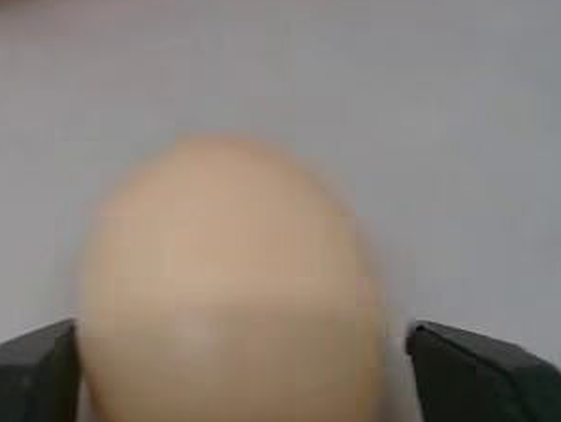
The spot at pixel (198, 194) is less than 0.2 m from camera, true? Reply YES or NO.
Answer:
YES.
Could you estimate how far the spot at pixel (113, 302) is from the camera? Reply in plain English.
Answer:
0.086 m, roughly.
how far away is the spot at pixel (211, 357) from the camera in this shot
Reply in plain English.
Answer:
The spot at pixel (211, 357) sits about 0.080 m away.
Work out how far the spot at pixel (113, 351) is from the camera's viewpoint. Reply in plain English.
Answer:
About 0.084 m from the camera.
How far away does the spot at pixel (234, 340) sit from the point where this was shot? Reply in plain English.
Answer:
The spot at pixel (234, 340) sits about 0.081 m away.
